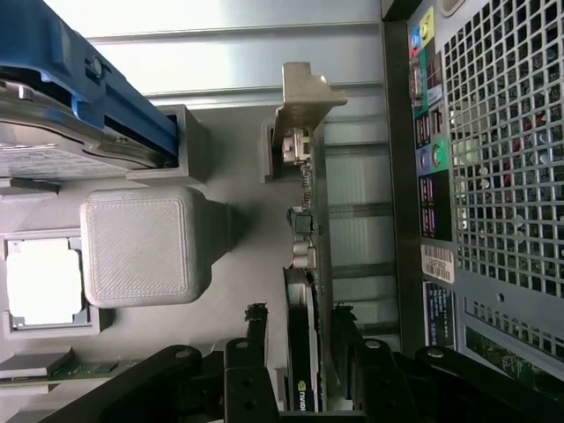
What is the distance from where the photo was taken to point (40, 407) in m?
0.22

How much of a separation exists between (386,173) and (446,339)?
11.1 cm

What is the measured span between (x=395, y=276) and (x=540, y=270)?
105 mm

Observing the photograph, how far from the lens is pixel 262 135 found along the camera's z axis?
0.612ft

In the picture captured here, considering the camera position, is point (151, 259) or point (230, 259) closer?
point (151, 259)

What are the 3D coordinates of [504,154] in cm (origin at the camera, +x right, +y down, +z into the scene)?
(8.7, -2.4, 13.4)

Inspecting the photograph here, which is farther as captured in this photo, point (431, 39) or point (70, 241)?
point (70, 241)

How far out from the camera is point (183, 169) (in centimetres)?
18.2

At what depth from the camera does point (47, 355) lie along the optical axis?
21.4 cm

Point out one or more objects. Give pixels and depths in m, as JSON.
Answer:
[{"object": "square grey block", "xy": [145, 247], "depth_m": 0.082}, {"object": "graphics card", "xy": [301, 361], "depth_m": 0.149}]

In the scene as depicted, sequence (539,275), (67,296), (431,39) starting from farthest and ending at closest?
1. (67,296)
2. (431,39)
3. (539,275)

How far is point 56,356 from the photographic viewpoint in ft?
0.70

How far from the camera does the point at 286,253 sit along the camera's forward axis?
0.22 metres

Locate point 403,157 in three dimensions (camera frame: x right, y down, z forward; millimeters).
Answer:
(75, -36, 212)

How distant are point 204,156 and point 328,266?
106 mm

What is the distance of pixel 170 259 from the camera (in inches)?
3.21

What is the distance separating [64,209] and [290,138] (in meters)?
0.16

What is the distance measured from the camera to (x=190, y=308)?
0.729ft
